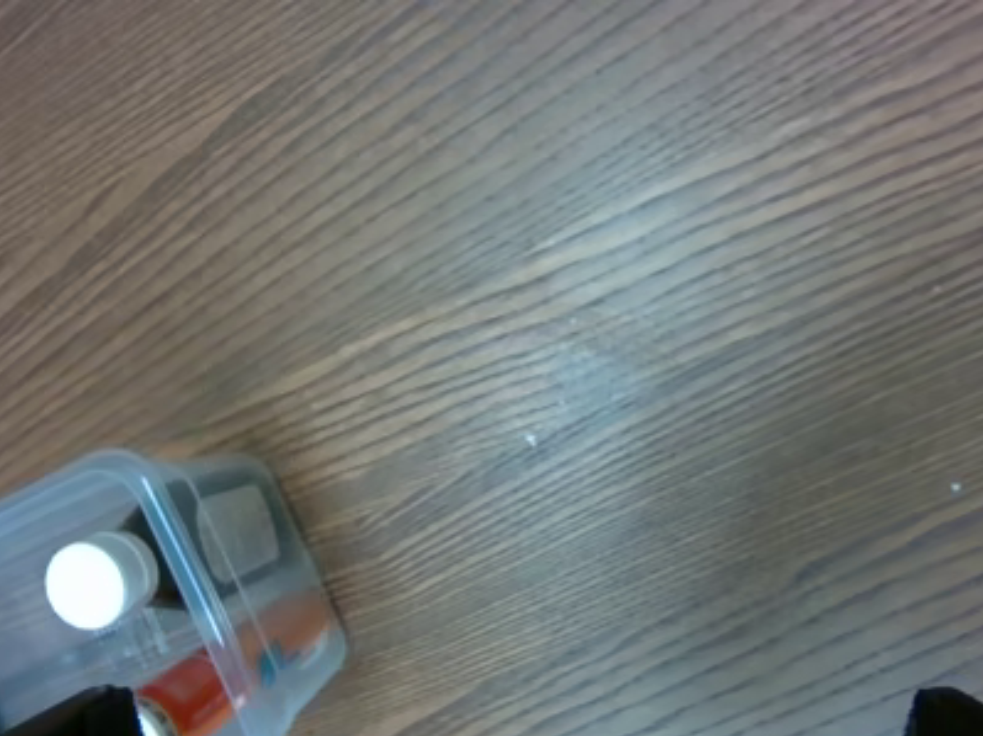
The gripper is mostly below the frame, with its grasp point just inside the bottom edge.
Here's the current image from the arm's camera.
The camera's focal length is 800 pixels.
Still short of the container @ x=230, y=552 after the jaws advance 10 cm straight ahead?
Yes.
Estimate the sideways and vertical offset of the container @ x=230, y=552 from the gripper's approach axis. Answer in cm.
Left by 11.1 cm, then down by 9.9 cm.
